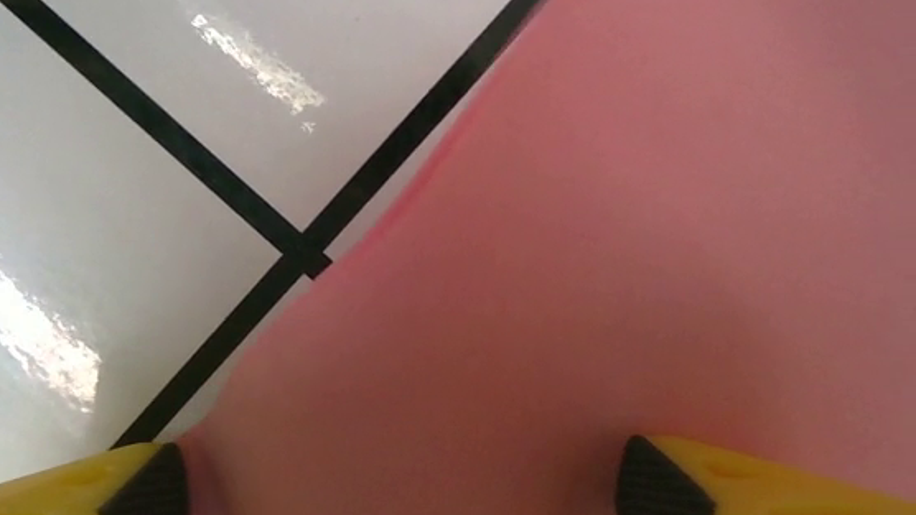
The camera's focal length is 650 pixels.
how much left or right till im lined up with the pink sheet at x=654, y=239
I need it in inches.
1.4 right
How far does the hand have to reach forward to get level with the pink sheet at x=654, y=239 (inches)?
0.5
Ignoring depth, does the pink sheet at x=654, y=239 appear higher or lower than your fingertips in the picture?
higher
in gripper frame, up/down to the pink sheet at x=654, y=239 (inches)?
1.3 up
